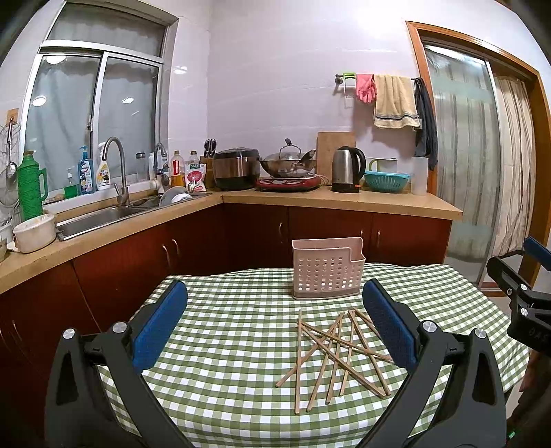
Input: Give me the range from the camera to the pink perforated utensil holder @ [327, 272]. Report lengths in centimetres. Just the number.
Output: 49.7
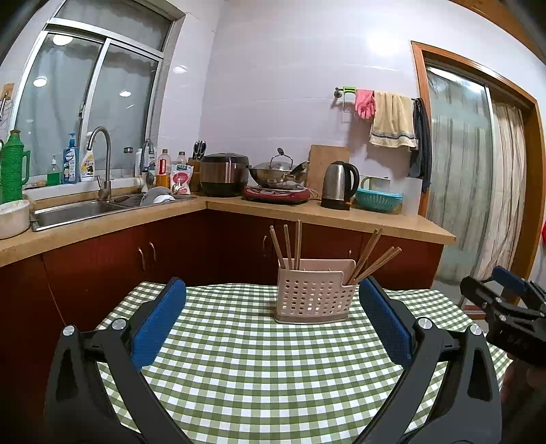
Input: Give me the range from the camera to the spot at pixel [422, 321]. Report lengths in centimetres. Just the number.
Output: 6.4
